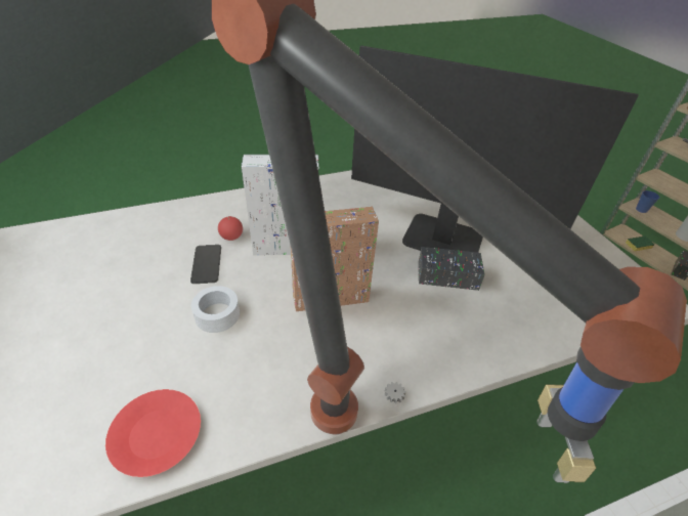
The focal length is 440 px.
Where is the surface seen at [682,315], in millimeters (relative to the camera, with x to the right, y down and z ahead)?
(305, 52, 405)

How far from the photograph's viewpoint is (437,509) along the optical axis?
137.8 cm

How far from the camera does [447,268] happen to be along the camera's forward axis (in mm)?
1162

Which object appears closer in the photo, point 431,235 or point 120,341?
point 120,341

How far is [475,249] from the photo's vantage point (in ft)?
4.273

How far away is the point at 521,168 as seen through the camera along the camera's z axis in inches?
43.69

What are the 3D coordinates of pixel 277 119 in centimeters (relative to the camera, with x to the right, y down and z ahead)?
(-7.6, -15.9, 50.3)

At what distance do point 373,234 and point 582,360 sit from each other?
1.885ft

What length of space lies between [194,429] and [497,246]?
706 millimetres

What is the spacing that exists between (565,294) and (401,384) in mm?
598

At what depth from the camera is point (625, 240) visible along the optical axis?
238.5cm

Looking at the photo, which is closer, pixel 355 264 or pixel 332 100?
pixel 332 100

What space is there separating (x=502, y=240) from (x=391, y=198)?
1.086 metres

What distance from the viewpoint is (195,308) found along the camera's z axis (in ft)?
3.414

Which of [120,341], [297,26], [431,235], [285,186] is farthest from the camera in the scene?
[431,235]

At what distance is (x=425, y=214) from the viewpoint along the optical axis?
1.416 meters

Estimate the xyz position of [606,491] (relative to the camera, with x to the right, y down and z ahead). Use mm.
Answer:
(848, 755, 1443)

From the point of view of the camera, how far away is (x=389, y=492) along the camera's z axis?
4.612 ft

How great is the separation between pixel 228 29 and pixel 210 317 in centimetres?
71.2

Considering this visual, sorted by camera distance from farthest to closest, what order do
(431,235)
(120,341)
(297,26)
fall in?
(431,235), (120,341), (297,26)

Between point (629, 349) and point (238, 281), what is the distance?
37.36 inches

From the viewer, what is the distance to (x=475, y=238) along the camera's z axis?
1341 millimetres

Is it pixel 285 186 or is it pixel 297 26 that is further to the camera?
pixel 285 186
